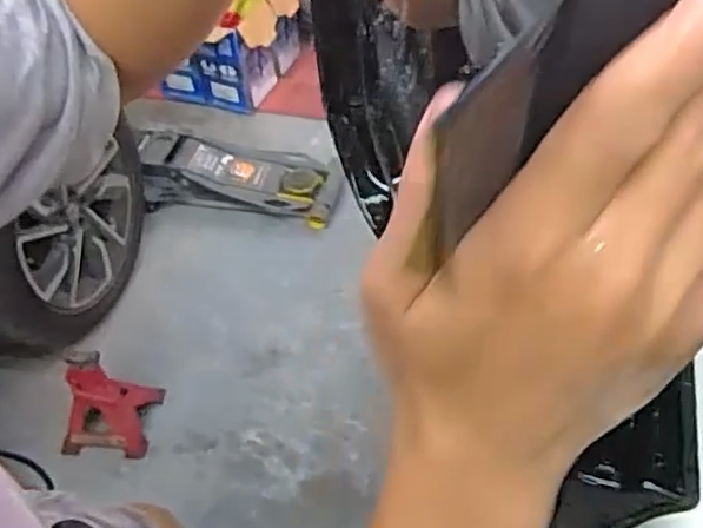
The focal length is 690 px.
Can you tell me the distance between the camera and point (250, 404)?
1.574 m

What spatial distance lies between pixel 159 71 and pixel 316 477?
1.230m

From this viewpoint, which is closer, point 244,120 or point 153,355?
point 153,355

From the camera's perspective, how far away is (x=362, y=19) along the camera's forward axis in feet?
1.000

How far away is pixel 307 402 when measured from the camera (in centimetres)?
156.1

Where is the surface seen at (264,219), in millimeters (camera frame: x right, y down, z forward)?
(-249, -126, 1986)

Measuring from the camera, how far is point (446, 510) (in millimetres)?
220

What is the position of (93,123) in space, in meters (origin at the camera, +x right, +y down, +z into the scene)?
(-0.134, -0.073, 0.364)

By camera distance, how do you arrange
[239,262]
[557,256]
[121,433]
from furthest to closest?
[239,262]
[121,433]
[557,256]

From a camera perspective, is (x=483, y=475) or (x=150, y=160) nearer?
(x=483, y=475)

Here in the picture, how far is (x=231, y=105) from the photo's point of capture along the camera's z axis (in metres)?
2.274

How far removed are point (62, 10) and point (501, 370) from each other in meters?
0.273

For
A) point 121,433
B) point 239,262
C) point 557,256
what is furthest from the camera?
point 239,262

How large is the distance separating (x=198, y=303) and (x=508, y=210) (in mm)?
1687

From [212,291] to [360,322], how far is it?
421 mm

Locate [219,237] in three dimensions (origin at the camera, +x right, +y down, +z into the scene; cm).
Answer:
(-37.1, -7.4, 196.0)

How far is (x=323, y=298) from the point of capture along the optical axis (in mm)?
1753

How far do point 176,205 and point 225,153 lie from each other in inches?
8.46

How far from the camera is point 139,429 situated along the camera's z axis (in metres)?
1.526

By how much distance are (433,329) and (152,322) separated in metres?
1.682

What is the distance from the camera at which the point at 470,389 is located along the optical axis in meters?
0.201

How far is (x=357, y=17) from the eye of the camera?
307 millimetres
